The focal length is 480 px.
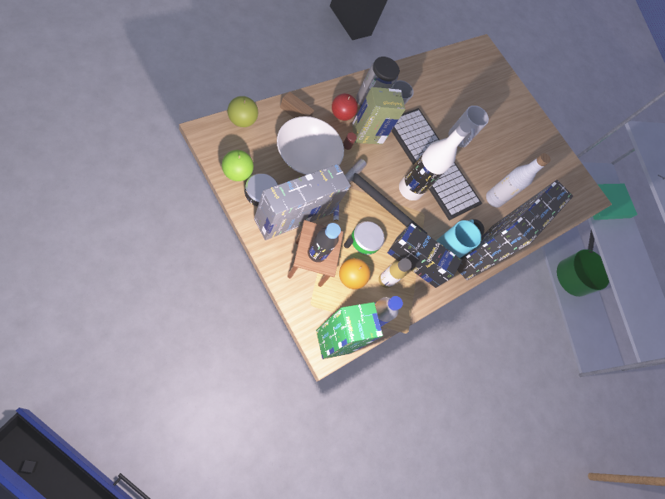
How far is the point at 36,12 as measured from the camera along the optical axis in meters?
2.06

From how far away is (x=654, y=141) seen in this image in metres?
1.89

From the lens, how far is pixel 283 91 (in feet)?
7.44

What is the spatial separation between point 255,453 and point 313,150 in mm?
1053

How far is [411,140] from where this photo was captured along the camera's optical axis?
4.715 ft

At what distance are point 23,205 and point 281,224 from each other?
3.828 feet

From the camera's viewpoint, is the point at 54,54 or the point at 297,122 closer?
the point at 297,122

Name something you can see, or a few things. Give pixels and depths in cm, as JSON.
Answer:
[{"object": "bottle", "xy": [432, 164], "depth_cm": 121.6}, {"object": "box", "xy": [348, 330], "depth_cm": 95.5}, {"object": "jar", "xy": [379, 76], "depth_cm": 132.4}, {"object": "mug", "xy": [464, 236], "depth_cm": 132.4}]

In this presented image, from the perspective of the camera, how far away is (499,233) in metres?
1.14

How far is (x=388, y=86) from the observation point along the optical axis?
1.35 metres

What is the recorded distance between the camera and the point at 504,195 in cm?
139.3

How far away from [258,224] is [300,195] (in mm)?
165

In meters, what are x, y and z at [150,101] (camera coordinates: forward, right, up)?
(2.051, -0.776, 0.631)

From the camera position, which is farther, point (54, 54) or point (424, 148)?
point (54, 54)

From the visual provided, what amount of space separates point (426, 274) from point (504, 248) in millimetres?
210

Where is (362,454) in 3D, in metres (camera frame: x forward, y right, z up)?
(1.760, 0.108, -0.748)

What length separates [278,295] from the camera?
1162mm

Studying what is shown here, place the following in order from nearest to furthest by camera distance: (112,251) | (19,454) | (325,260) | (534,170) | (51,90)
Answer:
(325,260), (534,170), (19,454), (112,251), (51,90)
